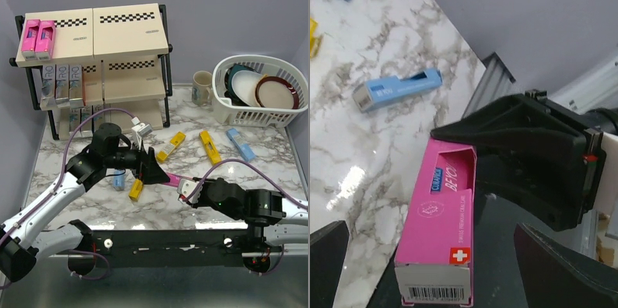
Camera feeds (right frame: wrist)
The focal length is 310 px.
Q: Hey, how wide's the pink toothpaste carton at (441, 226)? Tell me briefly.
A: About 3.7 cm.
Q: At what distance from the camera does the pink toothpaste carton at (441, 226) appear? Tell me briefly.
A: Estimated at 16.0 cm.
